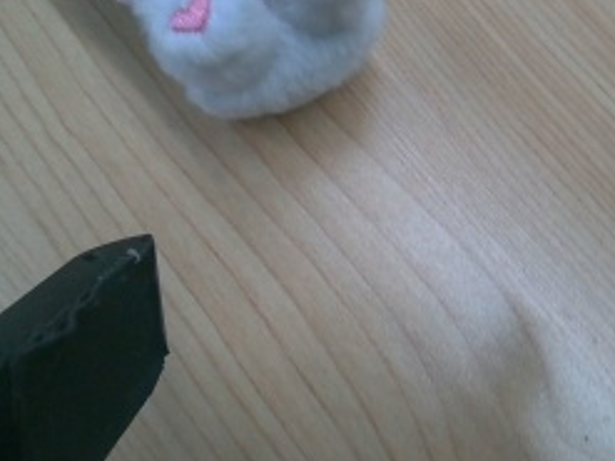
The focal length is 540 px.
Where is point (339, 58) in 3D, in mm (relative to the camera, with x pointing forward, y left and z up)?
(122, -8, 39)

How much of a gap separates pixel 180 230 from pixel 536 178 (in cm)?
9.4

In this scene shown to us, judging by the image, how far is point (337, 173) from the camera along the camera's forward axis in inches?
5.63

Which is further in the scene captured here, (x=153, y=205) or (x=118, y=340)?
(x=153, y=205)

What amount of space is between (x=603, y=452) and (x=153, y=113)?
0.142 metres

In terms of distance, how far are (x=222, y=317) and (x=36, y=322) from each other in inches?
2.81

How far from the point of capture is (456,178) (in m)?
0.140

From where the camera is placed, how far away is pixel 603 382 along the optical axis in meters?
0.124

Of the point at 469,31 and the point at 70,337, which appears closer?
the point at 70,337

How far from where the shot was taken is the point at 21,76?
158 mm

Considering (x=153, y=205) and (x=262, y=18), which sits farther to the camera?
(x=153, y=205)

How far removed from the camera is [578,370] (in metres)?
0.125

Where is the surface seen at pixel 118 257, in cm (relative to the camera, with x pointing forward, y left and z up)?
(8.1, 2.7, -0.4)

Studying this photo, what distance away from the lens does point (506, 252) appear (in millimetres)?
134

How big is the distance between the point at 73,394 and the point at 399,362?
3.13 inches

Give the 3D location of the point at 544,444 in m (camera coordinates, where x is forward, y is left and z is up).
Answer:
(0.122, -0.055, -0.050)

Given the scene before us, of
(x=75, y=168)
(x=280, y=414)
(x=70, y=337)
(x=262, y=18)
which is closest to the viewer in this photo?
(x=70, y=337)

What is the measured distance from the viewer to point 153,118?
151mm

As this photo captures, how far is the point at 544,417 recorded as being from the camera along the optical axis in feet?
0.404

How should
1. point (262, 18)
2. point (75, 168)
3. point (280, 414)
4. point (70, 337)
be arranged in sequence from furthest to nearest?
point (75, 168) > point (280, 414) > point (262, 18) > point (70, 337)

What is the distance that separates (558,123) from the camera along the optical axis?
142 mm

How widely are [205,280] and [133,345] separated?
2.22 inches

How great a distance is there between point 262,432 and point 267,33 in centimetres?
8.8
